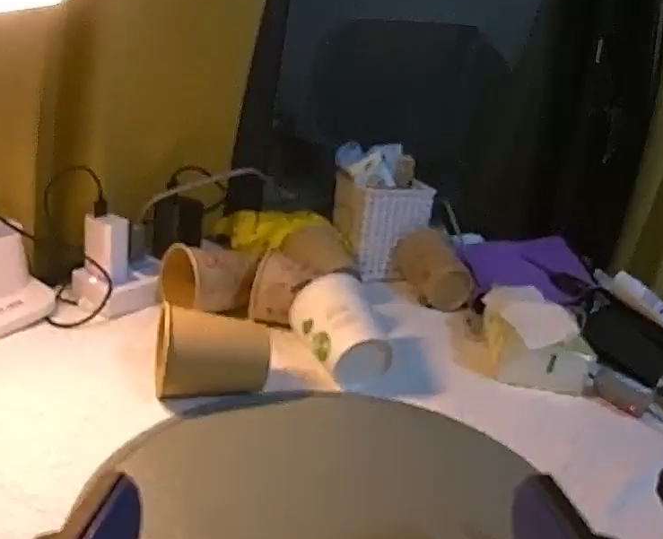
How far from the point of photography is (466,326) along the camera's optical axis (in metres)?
0.57

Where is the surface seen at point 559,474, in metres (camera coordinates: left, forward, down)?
(-0.167, 0.355, 0.144)

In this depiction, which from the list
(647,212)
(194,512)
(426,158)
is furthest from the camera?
(647,212)

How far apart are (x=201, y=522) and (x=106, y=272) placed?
29.3 centimetres

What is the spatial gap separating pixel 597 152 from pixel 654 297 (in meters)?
0.66

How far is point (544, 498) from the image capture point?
0.10 meters

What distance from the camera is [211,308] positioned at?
18.83 inches

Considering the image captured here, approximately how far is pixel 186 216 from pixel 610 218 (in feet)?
3.37

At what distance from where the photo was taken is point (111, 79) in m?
0.46

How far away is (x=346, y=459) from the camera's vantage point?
338 mm

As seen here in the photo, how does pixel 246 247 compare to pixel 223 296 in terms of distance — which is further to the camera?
pixel 246 247

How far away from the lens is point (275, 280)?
1.584 feet

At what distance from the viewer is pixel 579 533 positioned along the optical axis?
3.31 inches

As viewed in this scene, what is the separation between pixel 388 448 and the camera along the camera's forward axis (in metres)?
0.36

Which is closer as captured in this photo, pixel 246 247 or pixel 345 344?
pixel 345 344

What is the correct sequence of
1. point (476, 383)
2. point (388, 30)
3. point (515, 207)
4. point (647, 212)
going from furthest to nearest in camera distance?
point (515, 207)
point (647, 212)
point (388, 30)
point (476, 383)

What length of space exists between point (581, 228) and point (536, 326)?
2.896 ft

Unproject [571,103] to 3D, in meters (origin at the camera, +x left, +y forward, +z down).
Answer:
(-0.533, 1.121, -0.386)

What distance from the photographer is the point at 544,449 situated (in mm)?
385

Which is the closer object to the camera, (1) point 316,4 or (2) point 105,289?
(2) point 105,289

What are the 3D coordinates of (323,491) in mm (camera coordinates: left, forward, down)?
(5, 307, 130)

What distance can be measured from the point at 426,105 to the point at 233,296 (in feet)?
1.78

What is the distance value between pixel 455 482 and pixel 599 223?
1060mm
